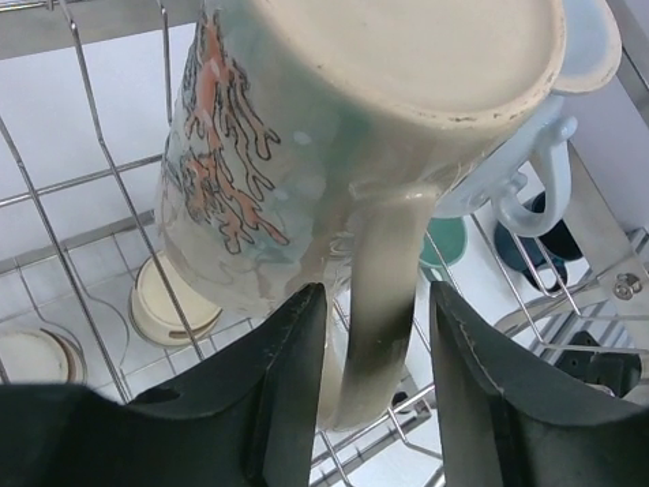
Where along the depth axis is the printed mug at (340, 104), counting from the camera?
0.091 m

Where along the depth axis is the surface at (520, 96), counting from the camera?
0.100 m

Where along the depth axis is the surface at (273, 141), counting from the camera?
0.107 m

Where along the depth axis is the surface at (439, 77), counting from the camera?
0.094 m

Where along the depth axis is the surface at (589, 369), counting from the camera?
0.540 m

Where along the depth axis is the surface at (336, 190), counting from the camera?
0.112 m

Not the pixel distance, the real one: how far is the printed mug at (340, 104) from the surface at (589, 369)?
0.550 m

Is the distance from the camera to the surface at (456, 480) greater than the distance to the surface at (368, 248)?
no

